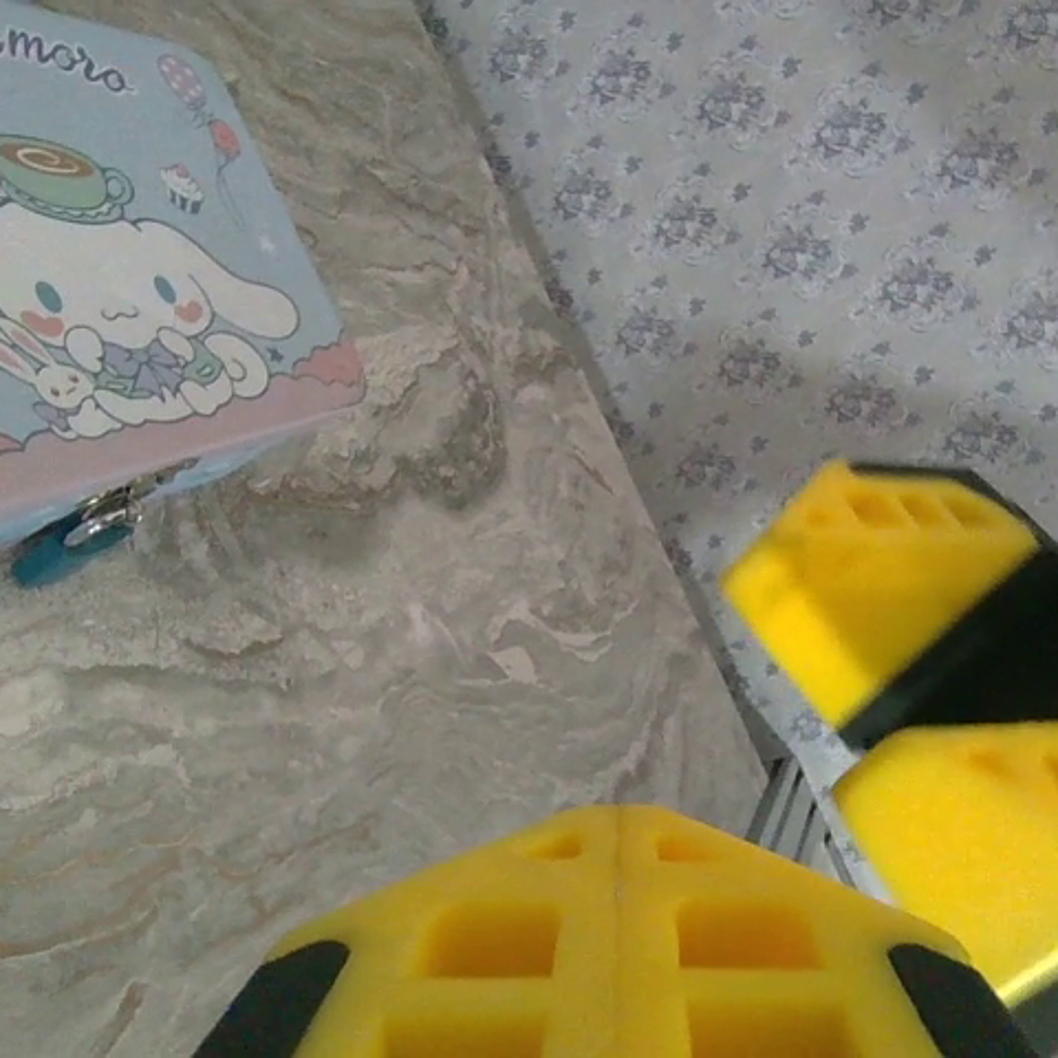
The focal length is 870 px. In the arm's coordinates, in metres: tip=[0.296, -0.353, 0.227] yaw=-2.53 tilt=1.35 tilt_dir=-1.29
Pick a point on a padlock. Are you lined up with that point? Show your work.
Padlock: pixel (49, 556)
Spot straight below the gripper: left of the picture
Gap right in the picture ≈ -0.015 m, after correcting for the viewing angle (in raw pixels, the point is right of the landing spot)
Gap up in the picture ≈ 0.121 m
Picture right, in the arm's axes = (cos(yaw), sin(yaw)) = (cos(-2.53), sin(-2.53)) = (-0.819, -0.574)
Picture up, in the arm's axes = (-sin(yaw), cos(yaw)) = (0.574, -0.819)
Move = gap right × picture right + gap up × picture up = -0.015 × (-0.819, -0.574) + 0.121 × (0.574, -0.819) = (0.082, -0.090) m
Target = tip + move = (0.296, -0.353) + (0.082, -0.090) = (0.378, -0.443) m
Length of the move = √(0.082² + (-0.090)²) = 0.122 m
Lined up (within 0.02 m)? 0.122 ≥ 0.02, so no
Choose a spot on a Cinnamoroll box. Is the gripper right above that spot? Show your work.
Cinnamoroll box: pixel (87, 287)
Spot straight below the gripper: left of the picture
Gap right in the picture ≈ -0.054 m, after correcting for the viewing angle (in raw pixels, the point is right of the landing spot)
Gap up in the picture ≈ 0.154 m
Picture right, in the arm's axes = (cos(yaw), sin(yaw)) = (cos(-2.53), sin(-2.53)) = (-0.819, -0.574)
Picture up, in the arm's axes = (-sin(yaw), cos(yaw)) = (0.574, -0.819)
Move = gap right × picture right + gap up × picture up = -0.054 × (-0.819, -0.574) + 0.154 × (0.574, -0.819) = (0.133, -0.095) m
Target = tip + move = (0.296, -0.353) + (0.133, -0.095) = (0.429, -0.448) m
Length of the move = √(0.133² + (-0.095)²) = 0.163 m
Lined up (within 0.02 m)? 0.163 ≥ 0.02, so no
